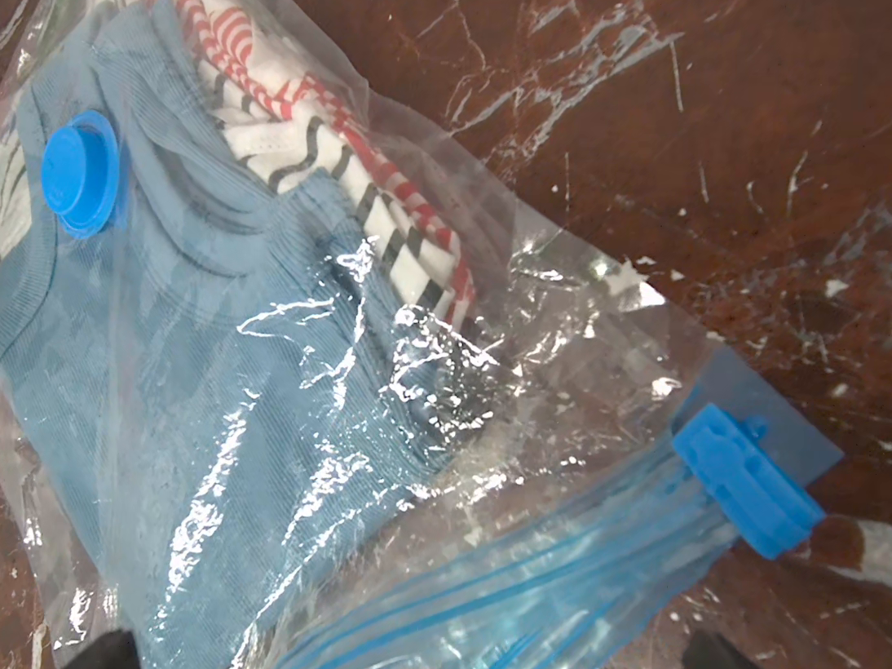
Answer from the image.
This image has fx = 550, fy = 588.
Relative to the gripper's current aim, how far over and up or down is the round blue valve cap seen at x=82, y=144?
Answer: 0.136 m left, 0.054 m up
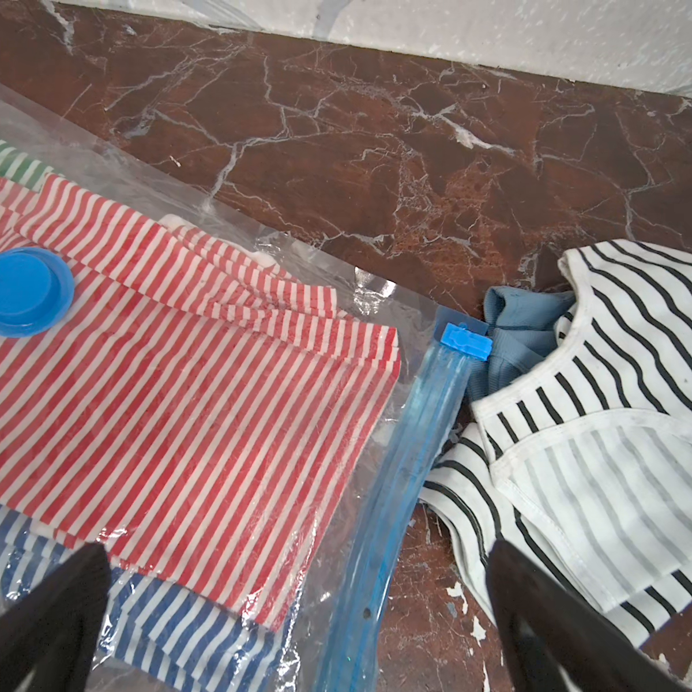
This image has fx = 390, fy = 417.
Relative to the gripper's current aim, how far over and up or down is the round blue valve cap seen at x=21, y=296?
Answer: 0.152 m left, 0.012 m up
